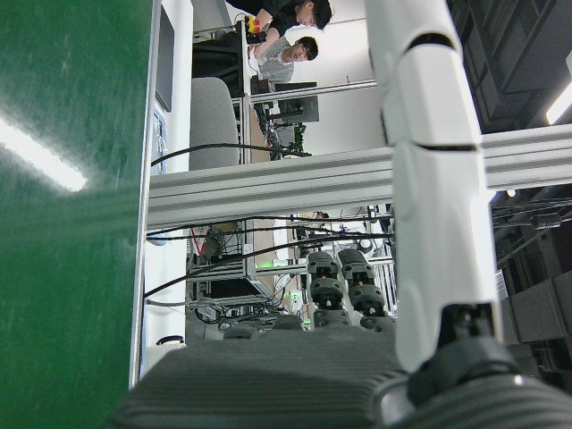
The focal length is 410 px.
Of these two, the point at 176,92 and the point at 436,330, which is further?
the point at 176,92

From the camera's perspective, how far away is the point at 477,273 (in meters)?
0.066

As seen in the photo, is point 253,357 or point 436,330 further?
point 253,357

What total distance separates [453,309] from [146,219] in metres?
0.317

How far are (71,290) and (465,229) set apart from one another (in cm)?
23.1

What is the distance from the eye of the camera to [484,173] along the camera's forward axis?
1.539ft

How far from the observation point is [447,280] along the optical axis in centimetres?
6.6

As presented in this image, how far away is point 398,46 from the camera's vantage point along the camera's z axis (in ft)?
0.262

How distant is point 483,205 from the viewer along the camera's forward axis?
0.224 feet

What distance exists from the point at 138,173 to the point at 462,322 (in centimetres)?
31.7

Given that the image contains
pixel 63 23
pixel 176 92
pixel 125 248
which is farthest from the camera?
pixel 176 92

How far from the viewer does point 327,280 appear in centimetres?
21.0

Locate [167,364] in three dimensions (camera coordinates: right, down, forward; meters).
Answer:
(-0.025, 0.031, 0.086)

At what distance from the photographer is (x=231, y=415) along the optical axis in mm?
71

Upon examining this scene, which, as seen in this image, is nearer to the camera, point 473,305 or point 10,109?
point 473,305

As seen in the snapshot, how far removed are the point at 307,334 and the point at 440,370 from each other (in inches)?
1.49

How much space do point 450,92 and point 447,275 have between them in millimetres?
33

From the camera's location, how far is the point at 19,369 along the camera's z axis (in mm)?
192

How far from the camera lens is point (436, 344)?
6.6 centimetres

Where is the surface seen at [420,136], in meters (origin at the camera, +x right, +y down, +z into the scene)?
(0.023, -0.014, 0.072)

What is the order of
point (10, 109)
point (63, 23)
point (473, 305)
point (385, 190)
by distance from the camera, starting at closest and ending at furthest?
point (473, 305)
point (10, 109)
point (63, 23)
point (385, 190)

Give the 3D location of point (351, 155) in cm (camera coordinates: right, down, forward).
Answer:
(7.4, -7.0, 47.5)

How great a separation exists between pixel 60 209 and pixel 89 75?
0.101 metres
